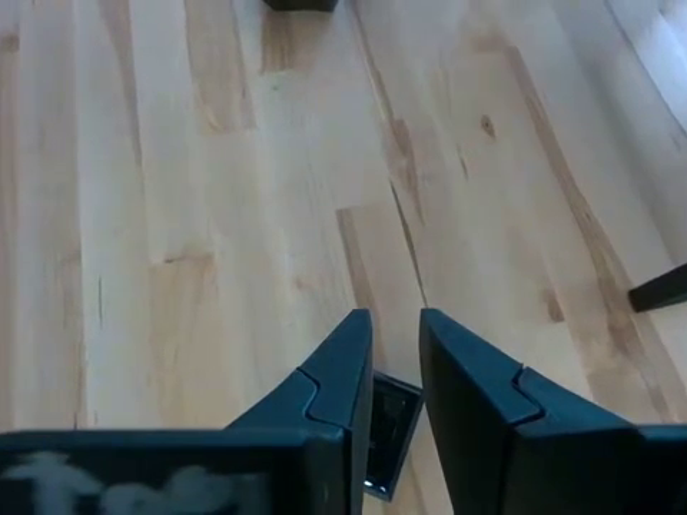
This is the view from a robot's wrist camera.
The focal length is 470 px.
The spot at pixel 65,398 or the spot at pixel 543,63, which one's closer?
spot at pixel 65,398

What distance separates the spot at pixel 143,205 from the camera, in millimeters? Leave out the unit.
337

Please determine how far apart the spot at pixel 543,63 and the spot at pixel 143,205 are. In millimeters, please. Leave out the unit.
327

